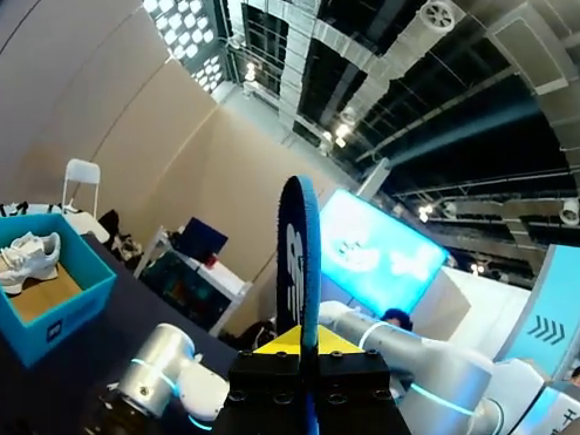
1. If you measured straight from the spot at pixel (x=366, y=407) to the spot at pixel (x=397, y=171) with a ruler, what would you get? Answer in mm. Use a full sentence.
The vector from the spot at pixel (x=366, y=407) to the spot at pixel (x=397, y=171) has a length of 7181 millimetres.
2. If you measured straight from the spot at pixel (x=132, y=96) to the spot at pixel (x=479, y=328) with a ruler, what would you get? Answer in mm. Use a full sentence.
The vector from the spot at pixel (x=132, y=96) to the spot at pixel (x=479, y=328) has a length of 4243 millimetres.
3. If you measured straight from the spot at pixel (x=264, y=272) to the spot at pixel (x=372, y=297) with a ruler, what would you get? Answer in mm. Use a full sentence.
The vector from the spot at pixel (x=264, y=272) to the spot at pixel (x=372, y=297) has a length of 987 millimetres.
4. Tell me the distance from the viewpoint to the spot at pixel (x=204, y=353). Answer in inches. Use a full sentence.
The camera is separated from the spot at pixel (x=204, y=353) by 29 inches.
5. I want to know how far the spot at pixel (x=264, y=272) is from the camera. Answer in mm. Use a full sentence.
The distance from the camera to the spot at pixel (x=264, y=272) is 2168 millimetres.
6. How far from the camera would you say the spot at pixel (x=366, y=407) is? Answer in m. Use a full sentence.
The range from the camera to the spot at pixel (x=366, y=407) is 0.06 metres.
